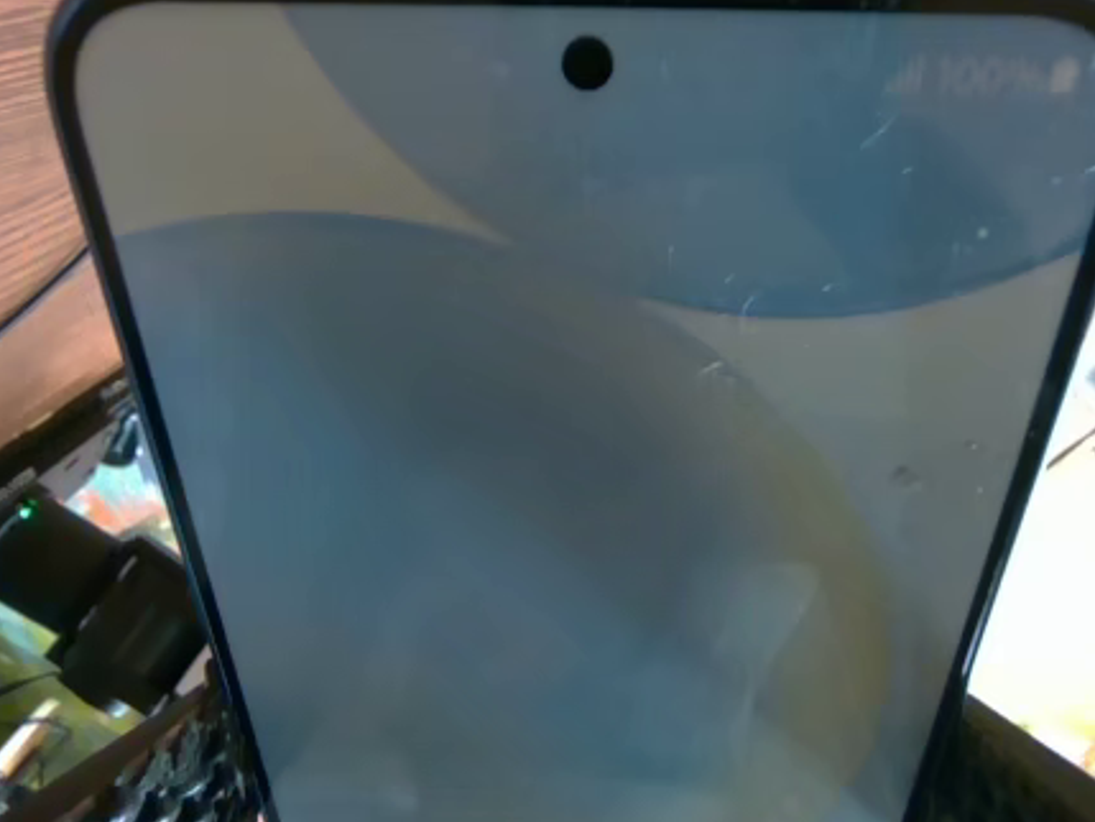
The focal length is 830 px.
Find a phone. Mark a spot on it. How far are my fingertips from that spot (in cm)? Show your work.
Where the fingertips would meet: at (588, 724), depth ~ 9.5 cm
Phone: at (603, 261), depth ~ 6.6 cm
Ahead = object depth - fingertip depth = 6.6 - 9.5 = -2.9 cm
Right of the fingertips ~ 0.2 cm
Down from the fingertips ~ -4.7 cm
Straight-line distance = sqrt(ahead**2 + right**2 + down**2) = sqrt((-2.9)**2 + 0.2**2 + (-4.7)**2) = 5.5 cm
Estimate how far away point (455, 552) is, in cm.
8.0
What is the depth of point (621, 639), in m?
0.084
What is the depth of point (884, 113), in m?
0.060
